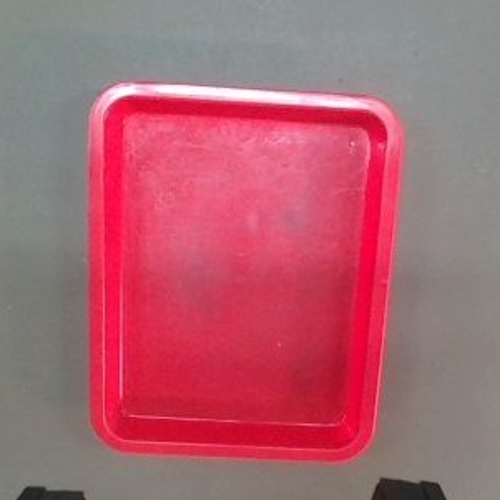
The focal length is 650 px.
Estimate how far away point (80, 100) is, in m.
0.558
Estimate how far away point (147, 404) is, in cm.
61.8
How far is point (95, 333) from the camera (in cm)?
57.6
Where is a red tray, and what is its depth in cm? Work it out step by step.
Position in the image: (241, 203)
Endpoints: (231, 456), (247, 89)
Size in pixels = √((247 - 231)² + (456 - 89)²) = 367 px
True size ≈ 32.8 cm
Distance from the camera = focal length · true size / size in pixels = 650 · 32.8 / 367 = 58.1 cm
